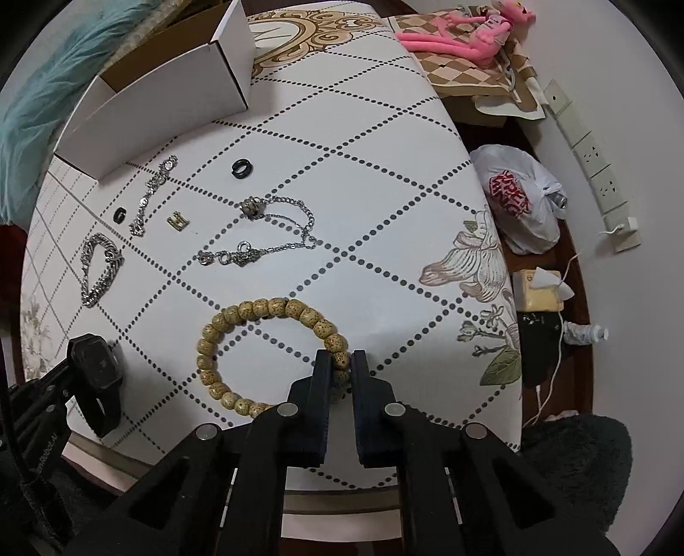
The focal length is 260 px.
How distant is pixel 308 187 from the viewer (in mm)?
143

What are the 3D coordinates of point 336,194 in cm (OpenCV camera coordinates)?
(-0.2, -5.4, 14.2)

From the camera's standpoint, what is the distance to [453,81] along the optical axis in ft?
1.36

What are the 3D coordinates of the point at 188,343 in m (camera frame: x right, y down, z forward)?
(-0.089, 0.031, 0.134)

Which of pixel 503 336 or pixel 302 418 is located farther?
pixel 503 336

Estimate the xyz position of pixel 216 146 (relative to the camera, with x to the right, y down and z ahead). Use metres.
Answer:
(-0.089, -0.103, 0.153)

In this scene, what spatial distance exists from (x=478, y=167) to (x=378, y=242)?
547 millimetres

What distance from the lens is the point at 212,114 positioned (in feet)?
0.50

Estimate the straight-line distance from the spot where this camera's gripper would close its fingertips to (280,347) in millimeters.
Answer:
33

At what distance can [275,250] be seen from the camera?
0.14 m

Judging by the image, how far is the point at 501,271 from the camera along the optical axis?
13.0 centimetres

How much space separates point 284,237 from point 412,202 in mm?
74

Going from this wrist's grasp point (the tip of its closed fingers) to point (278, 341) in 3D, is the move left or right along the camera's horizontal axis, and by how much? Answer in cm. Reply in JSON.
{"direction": "left", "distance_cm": 3.3}

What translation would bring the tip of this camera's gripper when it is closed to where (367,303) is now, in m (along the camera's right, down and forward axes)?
(0.013, -0.030, 0.003)

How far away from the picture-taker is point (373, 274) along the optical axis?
134 millimetres

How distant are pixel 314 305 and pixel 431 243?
0.07 m

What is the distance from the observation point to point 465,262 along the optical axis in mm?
132

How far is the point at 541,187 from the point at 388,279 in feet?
1.76

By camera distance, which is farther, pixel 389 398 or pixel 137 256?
pixel 137 256

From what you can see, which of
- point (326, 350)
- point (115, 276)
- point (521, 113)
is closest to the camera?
point (326, 350)

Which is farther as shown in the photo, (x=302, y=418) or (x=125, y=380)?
(x=125, y=380)

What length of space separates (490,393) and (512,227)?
514mm

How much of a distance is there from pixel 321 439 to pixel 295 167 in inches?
5.64

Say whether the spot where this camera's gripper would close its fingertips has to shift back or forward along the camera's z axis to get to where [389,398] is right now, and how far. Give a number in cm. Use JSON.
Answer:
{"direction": "back", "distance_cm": 4.4}

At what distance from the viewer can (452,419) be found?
12.1 cm

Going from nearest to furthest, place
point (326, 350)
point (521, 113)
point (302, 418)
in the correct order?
point (302, 418)
point (326, 350)
point (521, 113)

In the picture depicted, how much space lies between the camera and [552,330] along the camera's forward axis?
0.50m
